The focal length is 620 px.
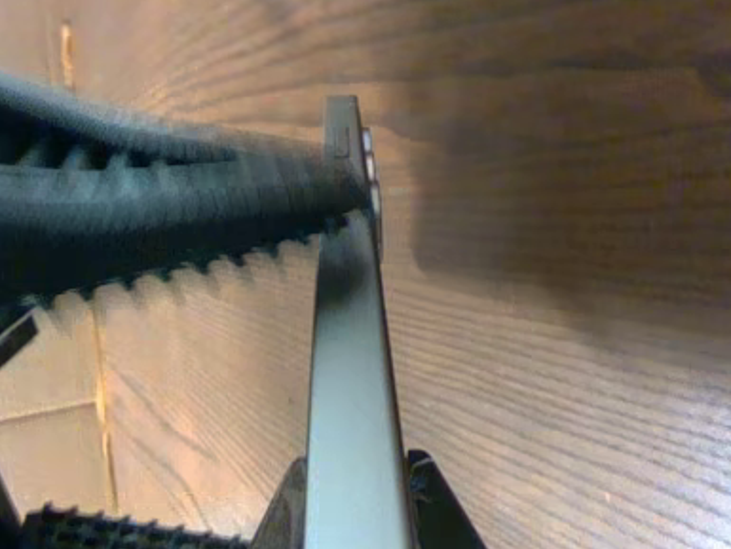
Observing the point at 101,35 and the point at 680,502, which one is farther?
the point at 101,35

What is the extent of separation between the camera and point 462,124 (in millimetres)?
182

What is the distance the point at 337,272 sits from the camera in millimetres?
106

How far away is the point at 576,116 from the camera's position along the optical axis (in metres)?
0.150

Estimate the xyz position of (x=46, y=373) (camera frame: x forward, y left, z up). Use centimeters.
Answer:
(74.5, 39.5, -12.2)

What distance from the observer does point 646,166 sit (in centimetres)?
13.5

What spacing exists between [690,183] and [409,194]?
0.094 meters

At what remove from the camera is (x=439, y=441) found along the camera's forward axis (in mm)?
205

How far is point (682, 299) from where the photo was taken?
5.18 inches

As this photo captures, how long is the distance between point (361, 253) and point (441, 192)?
0.089 meters

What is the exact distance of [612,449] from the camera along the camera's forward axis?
14.9cm

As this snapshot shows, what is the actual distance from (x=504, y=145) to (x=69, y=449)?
2.556 ft

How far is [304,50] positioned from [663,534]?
8.32 inches

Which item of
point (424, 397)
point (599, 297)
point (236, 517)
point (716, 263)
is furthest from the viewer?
point (236, 517)

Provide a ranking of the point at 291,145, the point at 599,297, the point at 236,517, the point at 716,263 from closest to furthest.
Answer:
1. the point at 716,263
2. the point at 599,297
3. the point at 291,145
4. the point at 236,517

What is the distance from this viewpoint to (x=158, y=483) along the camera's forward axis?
0.562 metres

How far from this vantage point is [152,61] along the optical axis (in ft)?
1.435

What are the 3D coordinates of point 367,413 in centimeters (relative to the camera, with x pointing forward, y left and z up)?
(8.2, 0.0, -1.9)

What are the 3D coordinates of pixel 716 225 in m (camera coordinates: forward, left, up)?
(0.124, -0.070, 0.010)

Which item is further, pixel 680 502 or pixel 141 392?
pixel 141 392

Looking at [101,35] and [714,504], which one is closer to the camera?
[714,504]

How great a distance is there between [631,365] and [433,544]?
0.092 meters

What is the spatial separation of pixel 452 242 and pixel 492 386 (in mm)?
45
